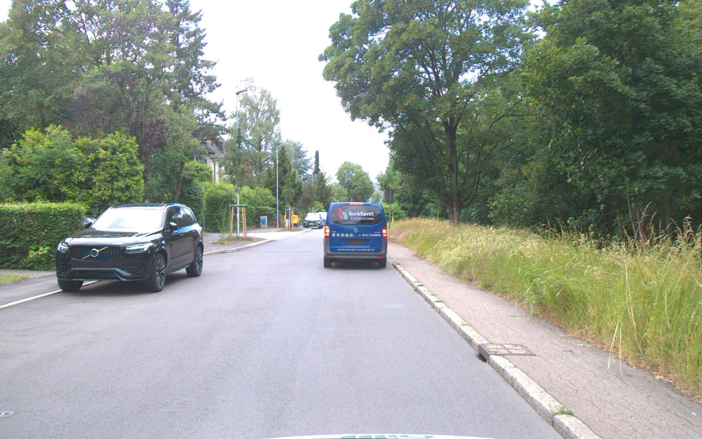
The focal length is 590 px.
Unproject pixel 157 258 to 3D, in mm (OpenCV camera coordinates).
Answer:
(-3939, 796, 11686)

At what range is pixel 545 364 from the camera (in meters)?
5.71

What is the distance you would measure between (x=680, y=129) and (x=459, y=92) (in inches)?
631

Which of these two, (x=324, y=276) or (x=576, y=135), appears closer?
(x=324, y=276)

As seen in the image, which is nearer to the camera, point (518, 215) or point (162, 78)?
point (162, 78)

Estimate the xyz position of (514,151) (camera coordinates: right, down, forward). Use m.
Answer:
(12.25, -4.75, 45.89)

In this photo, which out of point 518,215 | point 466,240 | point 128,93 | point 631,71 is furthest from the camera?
point 518,215

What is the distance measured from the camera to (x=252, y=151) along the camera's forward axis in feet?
220

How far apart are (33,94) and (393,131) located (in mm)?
23863

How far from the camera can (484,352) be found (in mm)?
6592

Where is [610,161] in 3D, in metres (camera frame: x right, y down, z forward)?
(7.39, -1.52, 17.19)

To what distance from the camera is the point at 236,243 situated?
28.6 meters

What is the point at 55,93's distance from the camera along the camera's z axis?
2902 centimetres

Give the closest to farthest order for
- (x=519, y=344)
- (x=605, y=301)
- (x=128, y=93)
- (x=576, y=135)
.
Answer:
1. (x=519, y=344)
2. (x=605, y=301)
3. (x=576, y=135)
4. (x=128, y=93)

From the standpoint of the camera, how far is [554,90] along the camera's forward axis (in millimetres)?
16484

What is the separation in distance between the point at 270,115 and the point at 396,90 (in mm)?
37727

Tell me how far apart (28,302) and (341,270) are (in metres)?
8.13

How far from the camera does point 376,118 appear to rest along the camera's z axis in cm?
3774

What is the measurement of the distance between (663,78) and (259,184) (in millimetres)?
51543

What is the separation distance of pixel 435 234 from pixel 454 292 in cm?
1033

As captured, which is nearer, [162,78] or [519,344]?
[519,344]

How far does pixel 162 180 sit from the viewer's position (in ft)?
115

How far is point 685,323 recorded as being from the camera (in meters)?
5.51
